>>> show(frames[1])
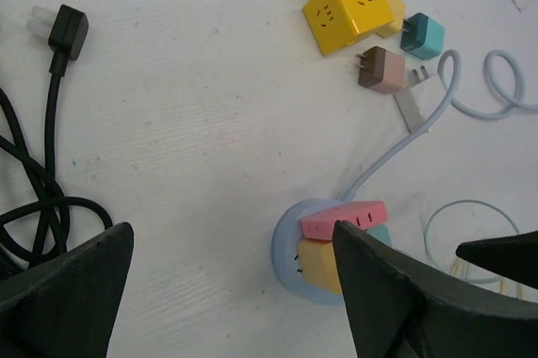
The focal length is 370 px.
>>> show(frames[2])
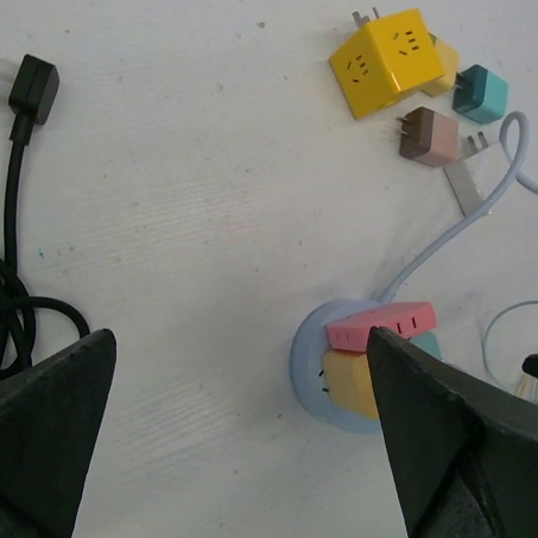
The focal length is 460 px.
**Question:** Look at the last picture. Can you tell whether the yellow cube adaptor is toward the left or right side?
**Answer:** Right.

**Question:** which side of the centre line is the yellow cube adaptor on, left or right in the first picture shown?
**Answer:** Right.

